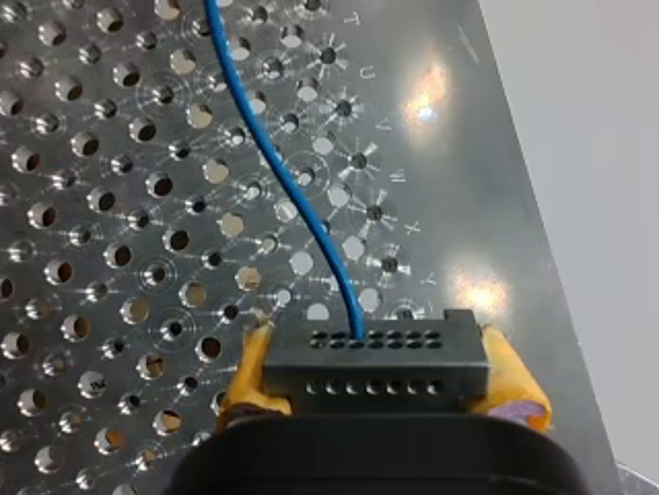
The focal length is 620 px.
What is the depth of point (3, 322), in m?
0.21
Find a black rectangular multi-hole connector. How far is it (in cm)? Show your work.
Pixel: (414, 368)
Opposite edges: (266, 363), (484, 360)
Size in the image = √((484 − 266)² + (363 − 360)²) = 218 px
Physical size ≈ 3.8 cm
Depth = focal length × physical size / size in the image = 620 × 3.8 / 218 = 10.8 cm
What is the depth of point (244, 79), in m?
0.22
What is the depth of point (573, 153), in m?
0.24
